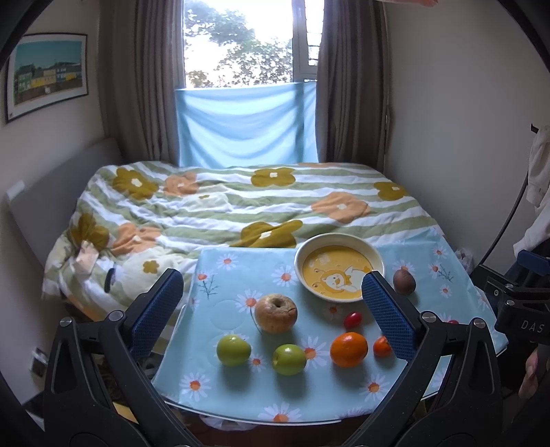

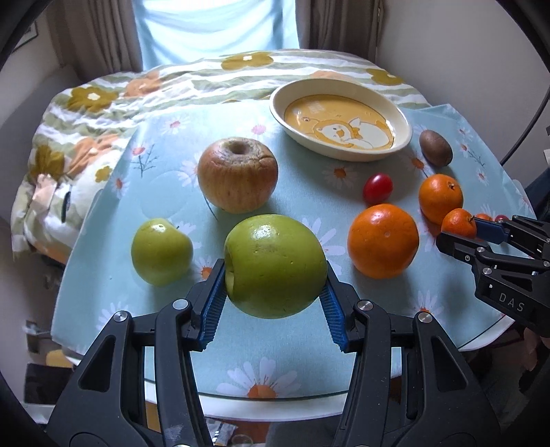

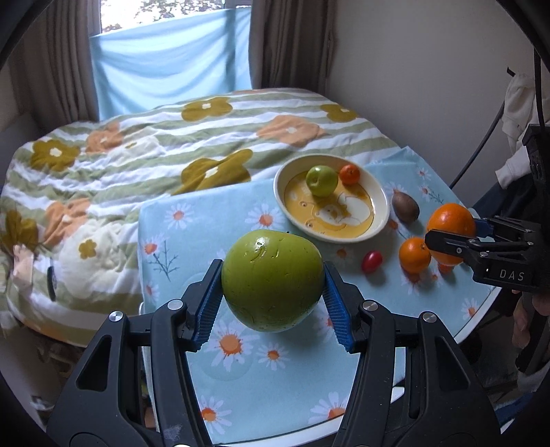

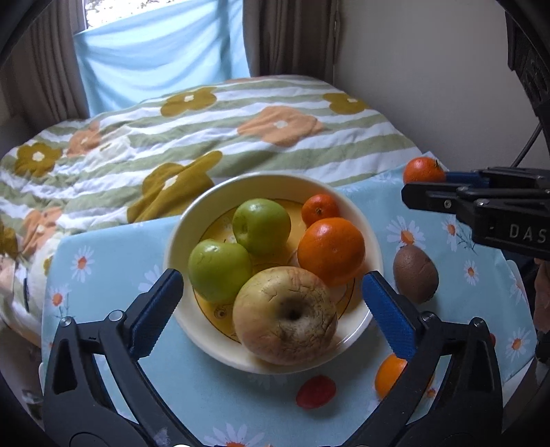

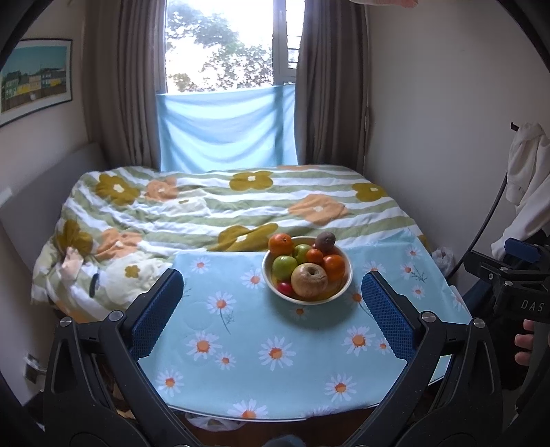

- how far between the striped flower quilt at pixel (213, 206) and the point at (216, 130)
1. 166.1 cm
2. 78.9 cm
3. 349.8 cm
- 2
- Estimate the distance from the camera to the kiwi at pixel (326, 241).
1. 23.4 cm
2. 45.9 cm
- 2
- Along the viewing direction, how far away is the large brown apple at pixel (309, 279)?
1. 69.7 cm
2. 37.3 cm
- 2
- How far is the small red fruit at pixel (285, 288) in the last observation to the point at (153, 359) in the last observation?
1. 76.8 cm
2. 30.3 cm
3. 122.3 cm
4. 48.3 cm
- 2
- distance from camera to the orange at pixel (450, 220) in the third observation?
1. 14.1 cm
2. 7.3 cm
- 1
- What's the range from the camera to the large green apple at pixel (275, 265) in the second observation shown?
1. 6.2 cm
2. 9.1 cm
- 2
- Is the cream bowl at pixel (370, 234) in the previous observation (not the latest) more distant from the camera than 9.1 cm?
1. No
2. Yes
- 2
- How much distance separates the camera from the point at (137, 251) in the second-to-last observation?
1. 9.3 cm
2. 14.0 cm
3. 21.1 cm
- 3
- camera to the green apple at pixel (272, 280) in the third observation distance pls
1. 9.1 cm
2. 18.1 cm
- 1
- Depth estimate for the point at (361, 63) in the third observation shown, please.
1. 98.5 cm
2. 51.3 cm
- 1
